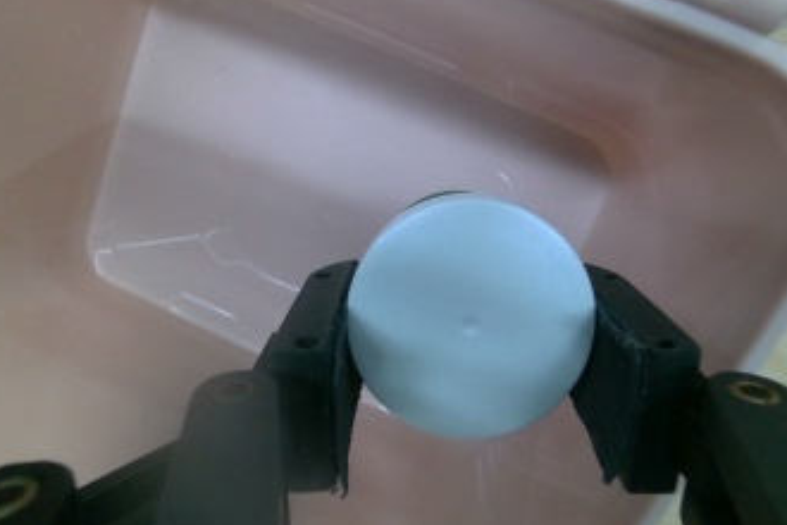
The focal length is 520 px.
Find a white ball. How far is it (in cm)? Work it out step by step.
Pixel: (473, 318)
Endpoints: (360, 263), (580, 373)
Size in pixels = √((580 − 360)² + (373 − 263)²) = 246 px
Physical size ≈ 4.1 cm
Distance = focal length × physical size / size in pixels = 520 × 4.1 / 246 = 8.7 cm
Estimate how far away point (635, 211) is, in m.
0.197
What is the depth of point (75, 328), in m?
0.206
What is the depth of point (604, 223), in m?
0.208
